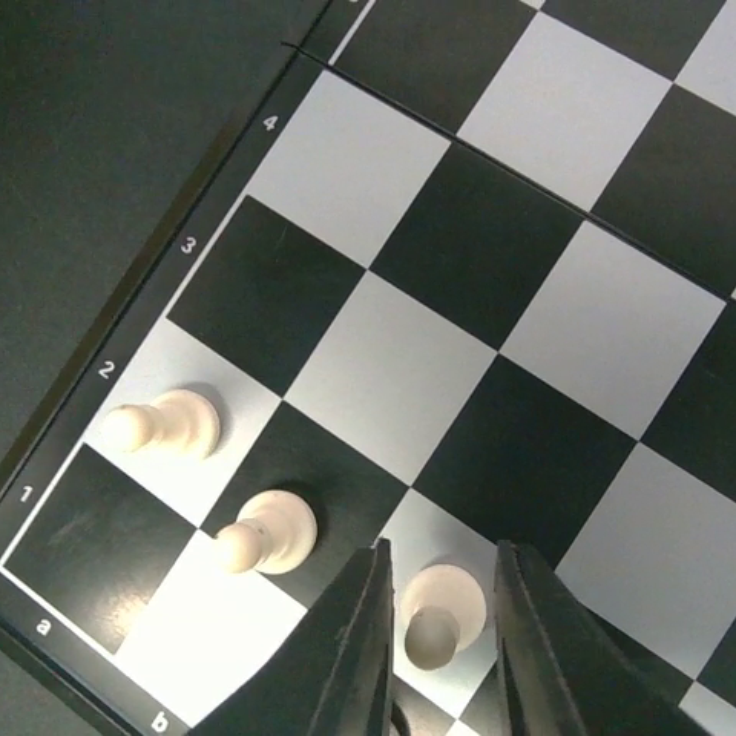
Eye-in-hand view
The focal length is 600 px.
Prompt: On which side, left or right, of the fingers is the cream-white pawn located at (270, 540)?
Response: Left.

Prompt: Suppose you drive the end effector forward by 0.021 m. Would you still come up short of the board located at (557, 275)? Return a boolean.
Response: True

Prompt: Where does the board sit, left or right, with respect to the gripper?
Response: Right.

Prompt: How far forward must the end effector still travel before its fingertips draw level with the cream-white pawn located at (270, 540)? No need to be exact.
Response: 0.01 m.

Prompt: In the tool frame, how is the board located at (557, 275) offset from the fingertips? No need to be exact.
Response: 0.02 m to the right / 0.04 m up / 0.04 m forward.

